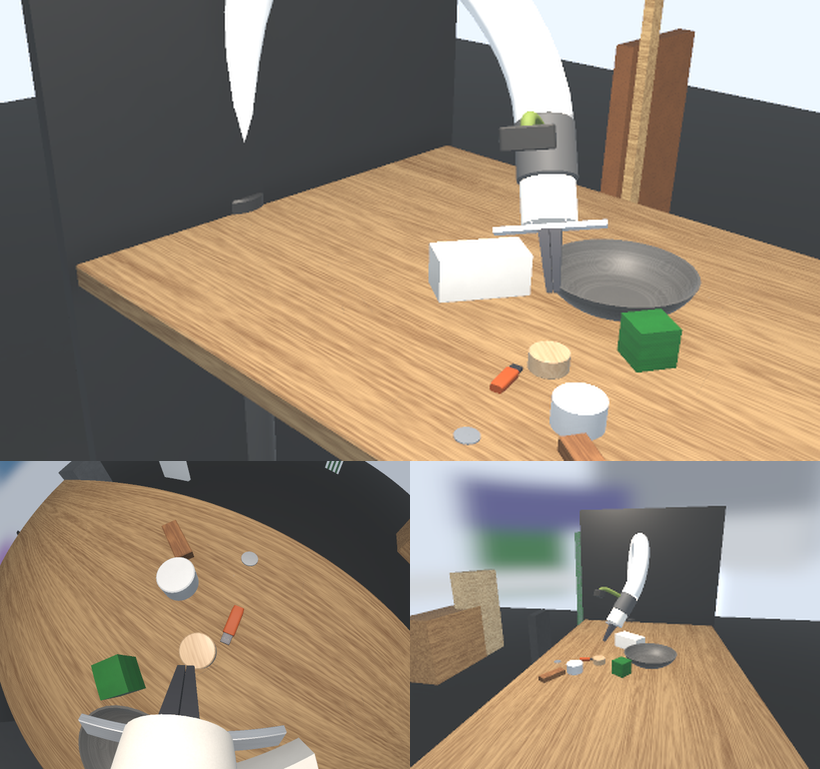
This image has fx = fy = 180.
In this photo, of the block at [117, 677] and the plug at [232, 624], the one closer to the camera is the block.
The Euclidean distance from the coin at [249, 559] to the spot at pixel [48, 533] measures 57.7 cm.
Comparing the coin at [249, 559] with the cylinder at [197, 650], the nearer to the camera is the cylinder.
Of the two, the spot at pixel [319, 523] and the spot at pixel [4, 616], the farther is the spot at pixel [319, 523].
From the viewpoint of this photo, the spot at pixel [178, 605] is 24.0 cm away.
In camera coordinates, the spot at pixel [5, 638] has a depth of 29.3 cm.
